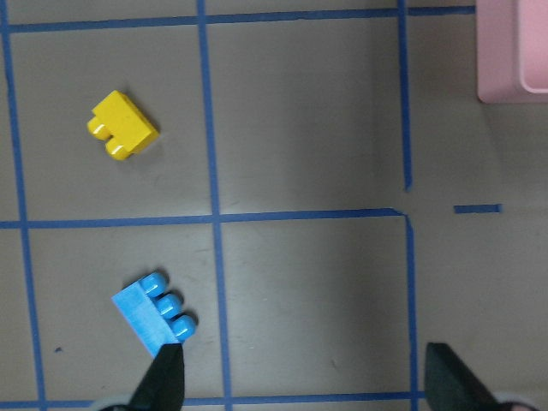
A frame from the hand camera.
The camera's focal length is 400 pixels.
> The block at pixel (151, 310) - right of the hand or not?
No.
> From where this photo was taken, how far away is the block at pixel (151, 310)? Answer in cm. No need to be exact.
Close to 47 centimetres.
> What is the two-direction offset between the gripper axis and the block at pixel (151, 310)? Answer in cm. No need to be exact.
Move the gripper 16 centimetres left and 10 centimetres down.
